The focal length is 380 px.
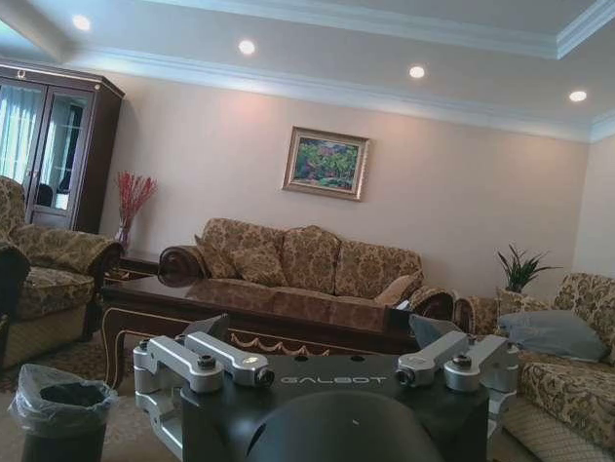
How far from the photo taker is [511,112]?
3.858m

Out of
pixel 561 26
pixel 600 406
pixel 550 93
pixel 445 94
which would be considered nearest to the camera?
pixel 600 406

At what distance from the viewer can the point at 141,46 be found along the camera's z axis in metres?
3.757

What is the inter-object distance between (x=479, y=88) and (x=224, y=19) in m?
2.326

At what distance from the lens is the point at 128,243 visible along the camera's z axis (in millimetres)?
3746

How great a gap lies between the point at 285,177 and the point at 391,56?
1467 mm

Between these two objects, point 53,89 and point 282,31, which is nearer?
point 282,31

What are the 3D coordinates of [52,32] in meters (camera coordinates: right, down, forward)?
(-2.513, -1.954, 3.689)

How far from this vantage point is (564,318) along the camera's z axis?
2206 mm

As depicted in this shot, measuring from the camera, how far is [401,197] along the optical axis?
3834mm

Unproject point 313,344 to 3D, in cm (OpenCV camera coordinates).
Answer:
(2.5, 51.6, 172.2)

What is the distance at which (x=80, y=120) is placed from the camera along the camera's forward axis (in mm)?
3516

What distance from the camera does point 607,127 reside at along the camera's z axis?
3.650 m

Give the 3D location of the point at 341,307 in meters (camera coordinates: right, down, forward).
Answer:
(0.201, 0.458, 2.279)

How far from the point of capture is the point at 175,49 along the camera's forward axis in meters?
3.712

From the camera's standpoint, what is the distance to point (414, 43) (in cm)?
297.0

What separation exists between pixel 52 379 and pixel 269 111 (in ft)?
10.593

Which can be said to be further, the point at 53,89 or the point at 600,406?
the point at 53,89

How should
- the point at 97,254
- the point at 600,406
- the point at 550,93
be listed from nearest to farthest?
1. the point at 600,406
2. the point at 97,254
3. the point at 550,93

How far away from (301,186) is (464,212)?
1.645 meters

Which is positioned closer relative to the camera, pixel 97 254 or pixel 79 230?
pixel 97 254

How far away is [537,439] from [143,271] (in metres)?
2.712

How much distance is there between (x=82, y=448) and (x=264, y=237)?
2516 mm
